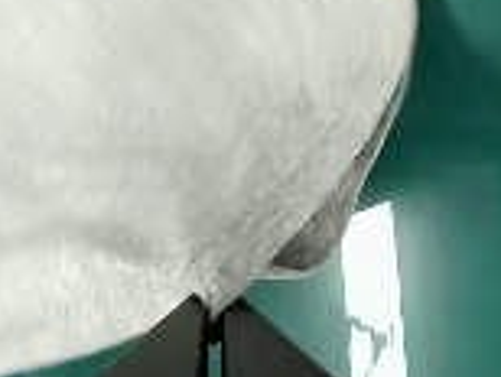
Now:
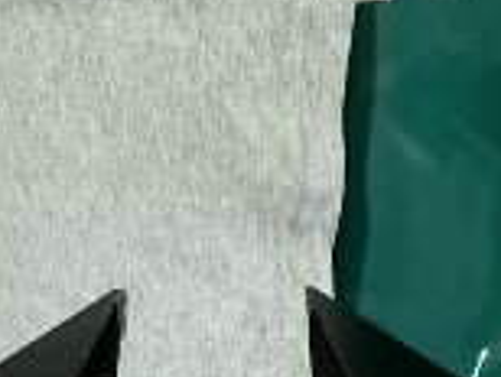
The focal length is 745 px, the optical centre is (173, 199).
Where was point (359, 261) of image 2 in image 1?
moved
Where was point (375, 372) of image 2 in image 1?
on the gripper
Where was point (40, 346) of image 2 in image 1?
on the gripper
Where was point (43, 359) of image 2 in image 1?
on the gripper
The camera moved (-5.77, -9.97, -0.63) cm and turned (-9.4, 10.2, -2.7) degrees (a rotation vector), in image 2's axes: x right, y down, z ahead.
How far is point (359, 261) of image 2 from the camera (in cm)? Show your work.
In image 1: it moved, so can't triangulate
Depth ~ 25.4 cm
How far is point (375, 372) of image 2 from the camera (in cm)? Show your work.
In image 1: it moves with the camera, so can't triangulate
Depth ~ 12.1 cm
